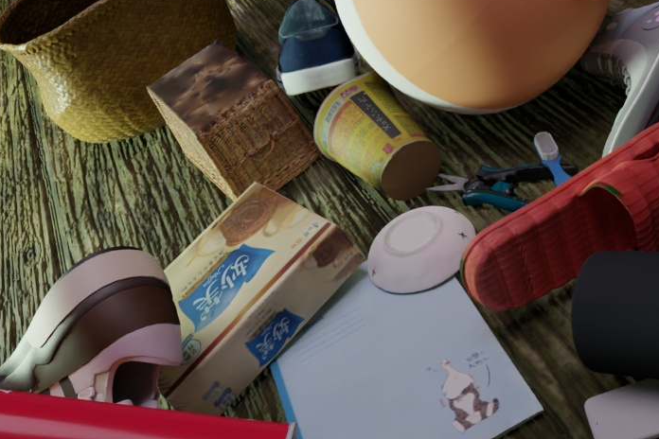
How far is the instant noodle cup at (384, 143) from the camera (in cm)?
87.1
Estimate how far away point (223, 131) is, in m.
0.943
